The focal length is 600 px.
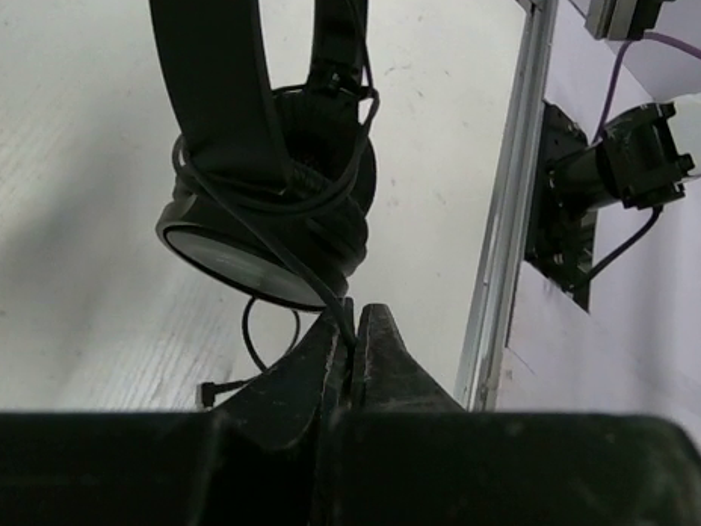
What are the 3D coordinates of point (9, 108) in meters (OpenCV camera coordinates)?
(-0.175, -0.080, 0.310)

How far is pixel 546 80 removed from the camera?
64.2cm

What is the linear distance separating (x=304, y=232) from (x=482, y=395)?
327 millimetres

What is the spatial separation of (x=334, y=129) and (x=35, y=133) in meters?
0.178

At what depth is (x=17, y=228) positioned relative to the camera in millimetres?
300

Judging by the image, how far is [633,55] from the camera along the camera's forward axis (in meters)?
0.772

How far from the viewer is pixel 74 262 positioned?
0.312 meters

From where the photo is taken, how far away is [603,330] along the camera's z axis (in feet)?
1.981

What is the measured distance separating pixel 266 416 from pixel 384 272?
0.362 metres

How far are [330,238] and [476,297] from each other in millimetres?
324

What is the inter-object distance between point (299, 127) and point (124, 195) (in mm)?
151

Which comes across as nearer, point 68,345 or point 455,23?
point 68,345

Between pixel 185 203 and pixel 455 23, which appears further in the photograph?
pixel 455 23

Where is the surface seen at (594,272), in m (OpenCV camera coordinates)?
(0.219, 0.009, 0.519)

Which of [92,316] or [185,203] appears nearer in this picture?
[185,203]

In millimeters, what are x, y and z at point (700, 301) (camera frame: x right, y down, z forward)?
(468, 52, 766)

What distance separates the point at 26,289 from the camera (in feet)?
0.970

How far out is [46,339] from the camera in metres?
0.296

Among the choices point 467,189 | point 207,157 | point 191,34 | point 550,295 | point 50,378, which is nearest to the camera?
point 191,34

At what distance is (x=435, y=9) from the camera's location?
56.1 centimetres

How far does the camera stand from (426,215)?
0.482m

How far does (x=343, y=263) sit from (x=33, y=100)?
219 millimetres

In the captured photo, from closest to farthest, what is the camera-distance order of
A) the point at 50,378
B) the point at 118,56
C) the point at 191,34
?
the point at 191,34
the point at 50,378
the point at 118,56
